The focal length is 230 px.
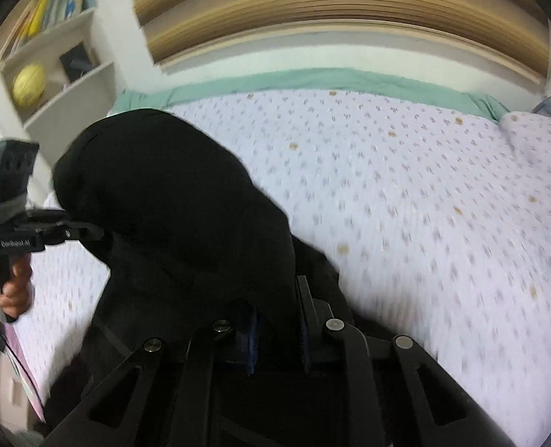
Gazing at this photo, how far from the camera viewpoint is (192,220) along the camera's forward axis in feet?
0.376

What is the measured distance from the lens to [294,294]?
0.103m

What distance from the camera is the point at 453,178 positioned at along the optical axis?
1.027 feet

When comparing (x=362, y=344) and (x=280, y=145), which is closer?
(x=362, y=344)

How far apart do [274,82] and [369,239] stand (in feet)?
1.792

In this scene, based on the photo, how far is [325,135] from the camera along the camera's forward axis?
0.442 meters

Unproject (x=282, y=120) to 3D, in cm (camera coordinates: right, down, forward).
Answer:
(1.6, -24.2, 49.5)

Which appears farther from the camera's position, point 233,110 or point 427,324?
point 233,110

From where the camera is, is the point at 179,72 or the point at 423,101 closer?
the point at 423,101

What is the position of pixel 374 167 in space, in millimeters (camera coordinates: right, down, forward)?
(176, -101, 369)

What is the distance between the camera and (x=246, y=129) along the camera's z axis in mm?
507

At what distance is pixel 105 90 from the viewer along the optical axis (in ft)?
2.686

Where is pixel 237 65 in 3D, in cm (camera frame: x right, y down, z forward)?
(-13.0, -54.0, 62.8)

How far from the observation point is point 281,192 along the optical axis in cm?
37.6

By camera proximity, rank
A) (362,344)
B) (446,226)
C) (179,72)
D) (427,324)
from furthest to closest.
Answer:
(179,72), (446,226), (427,324), (362,344)

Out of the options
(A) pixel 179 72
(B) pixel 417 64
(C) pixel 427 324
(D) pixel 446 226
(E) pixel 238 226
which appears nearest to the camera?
(E) pixel 238 226

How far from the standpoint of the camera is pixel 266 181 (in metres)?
0.400

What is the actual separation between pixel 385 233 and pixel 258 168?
0.259m

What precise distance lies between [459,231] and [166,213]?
36.6cm

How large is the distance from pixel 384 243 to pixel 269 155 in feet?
0.907

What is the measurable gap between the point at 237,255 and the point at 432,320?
248mm

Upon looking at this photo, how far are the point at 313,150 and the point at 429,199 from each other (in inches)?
9.35

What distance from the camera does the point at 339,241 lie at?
301mm
